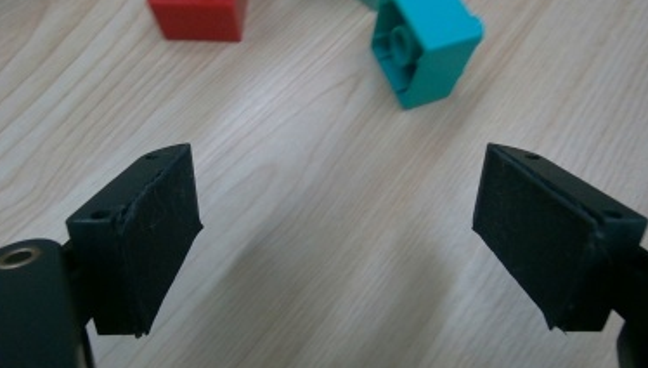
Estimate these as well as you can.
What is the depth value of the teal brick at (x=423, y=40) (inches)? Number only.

4.3

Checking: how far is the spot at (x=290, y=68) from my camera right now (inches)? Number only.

5.7

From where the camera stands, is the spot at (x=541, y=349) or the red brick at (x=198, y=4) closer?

spot at (x=541, y=349)

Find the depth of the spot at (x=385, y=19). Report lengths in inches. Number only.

5.2

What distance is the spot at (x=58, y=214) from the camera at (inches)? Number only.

4.8

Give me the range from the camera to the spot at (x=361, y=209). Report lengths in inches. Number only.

4.9

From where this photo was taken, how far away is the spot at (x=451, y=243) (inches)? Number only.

4.7

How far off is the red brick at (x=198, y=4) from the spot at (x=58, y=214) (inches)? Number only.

3.4

